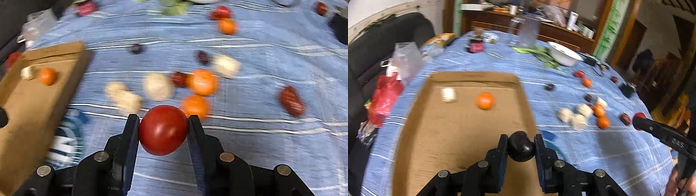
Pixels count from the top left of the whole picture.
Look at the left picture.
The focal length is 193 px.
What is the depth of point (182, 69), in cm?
29.4
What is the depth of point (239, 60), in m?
0.281
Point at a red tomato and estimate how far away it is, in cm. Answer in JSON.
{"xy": [163, 130], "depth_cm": 10.2}
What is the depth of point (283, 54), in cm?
26.4
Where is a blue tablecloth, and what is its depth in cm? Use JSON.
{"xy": [306, 135], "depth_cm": 17.0}
